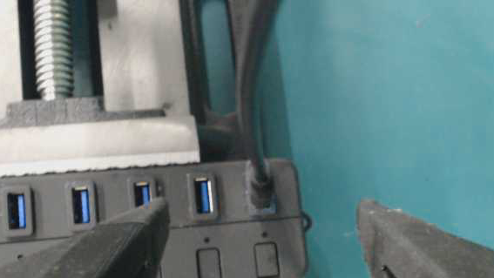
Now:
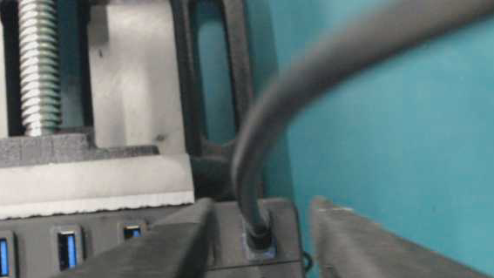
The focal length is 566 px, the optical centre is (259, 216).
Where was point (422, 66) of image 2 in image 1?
[415, 43]
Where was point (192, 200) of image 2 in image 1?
[197, 160]
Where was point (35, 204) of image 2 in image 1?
[49, 161]
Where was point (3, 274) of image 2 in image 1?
[20, 225]
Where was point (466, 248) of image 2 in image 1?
[458, 216]
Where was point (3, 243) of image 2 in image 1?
[20, 197]
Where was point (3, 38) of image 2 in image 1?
[17, 11]
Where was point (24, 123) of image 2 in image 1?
[39, 88]
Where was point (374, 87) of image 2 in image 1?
[369, 63]
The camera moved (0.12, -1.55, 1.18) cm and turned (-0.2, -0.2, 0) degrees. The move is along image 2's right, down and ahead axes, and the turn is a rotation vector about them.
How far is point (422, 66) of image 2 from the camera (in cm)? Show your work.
Match in image 1: (415, 43)
Lens distortion: small
Without the rotation = (415, 43) rotated by (0.2, 0.2, 0) degrees = (417, 41)
Shift in y = 41 - 66 = -25 px
Pixels from centre = 41 - 216 = -175 px
Depth = (focal length · move down - pixels from centre · move ahead) / shift = (566 · (-1.55) - (-175) · 1.18) / (-25) = (-877.3 - (-206.5)) / (-25) = -670.8 / (-25) = 26.8 cm
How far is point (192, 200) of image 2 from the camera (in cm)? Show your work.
Match in image 1: (197, 160)
Lens distortion: small
Without the rotation = (197, 160) rotated by (0.2, 0.2, 0) degrees = (199, 158)
Shift in y = 158 - 200 = -42 px
Pixels from centre = 158 - 216 = -58 px
Depth = (focal length · move down - pixels from centre · move ahead) / shift = (566 · (-1.55) - (-58) · 1.18) / (-42) = (-877.3 - (-68.44)) / (-42) = -808.86 / (-42) = 19.3 cm
